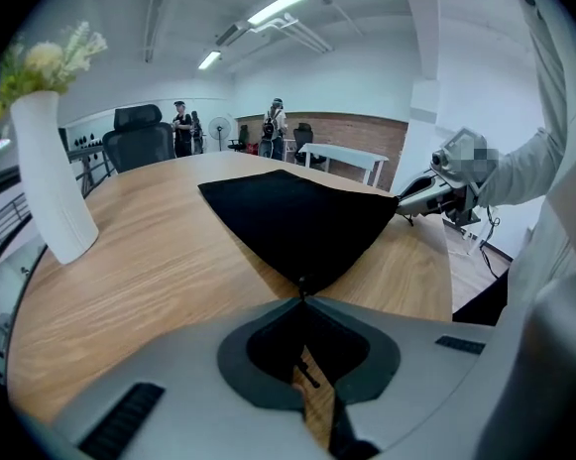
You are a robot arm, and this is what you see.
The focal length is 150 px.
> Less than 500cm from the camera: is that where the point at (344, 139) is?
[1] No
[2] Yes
[2] Yes
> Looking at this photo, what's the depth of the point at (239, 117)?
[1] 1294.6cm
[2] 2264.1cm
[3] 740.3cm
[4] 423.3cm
[4] 423.3cm
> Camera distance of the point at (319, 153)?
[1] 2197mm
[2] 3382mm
[1] 2197mm
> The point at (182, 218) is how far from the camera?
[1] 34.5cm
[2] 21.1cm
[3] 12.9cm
[2] 21.1cm
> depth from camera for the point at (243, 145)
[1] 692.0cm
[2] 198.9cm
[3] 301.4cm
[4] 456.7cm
[4] 456.7cm
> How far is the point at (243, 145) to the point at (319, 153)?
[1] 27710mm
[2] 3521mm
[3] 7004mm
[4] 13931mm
[2] 3521mm
